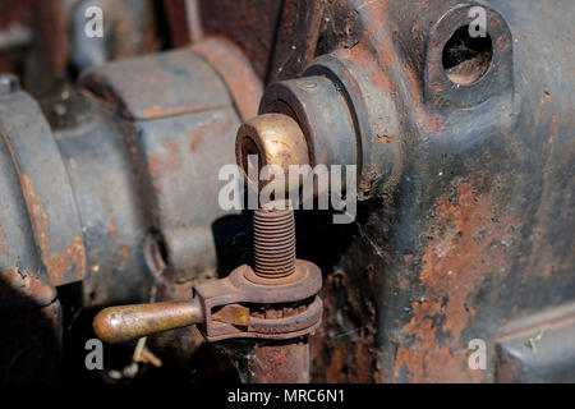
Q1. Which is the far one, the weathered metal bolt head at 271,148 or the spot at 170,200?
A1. The spot at 170,200

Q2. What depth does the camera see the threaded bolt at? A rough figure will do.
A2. 787 millimeters

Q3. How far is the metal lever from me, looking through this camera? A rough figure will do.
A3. 778 millimeters

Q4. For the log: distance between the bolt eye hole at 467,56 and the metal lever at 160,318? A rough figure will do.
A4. 294 millimeters

